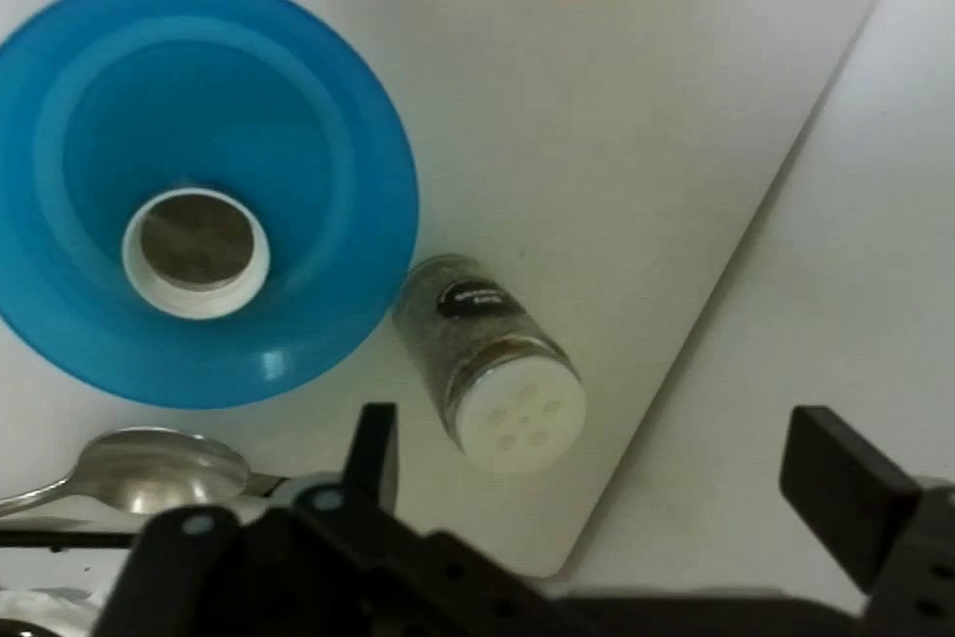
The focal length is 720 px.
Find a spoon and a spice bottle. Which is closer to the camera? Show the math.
Spoon: at (157, 471), depth ≈ 26.0 cm
Spice bottle: at (468, 330), depth ≈ 22.2 cm
Comparison: 22.2 < 26.0
Closer: spice bottle
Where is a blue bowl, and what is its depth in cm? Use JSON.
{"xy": [231, 129], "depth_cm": 23.2}
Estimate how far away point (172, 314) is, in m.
0.239
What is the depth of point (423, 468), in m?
0.322
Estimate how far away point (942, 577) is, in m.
0.090
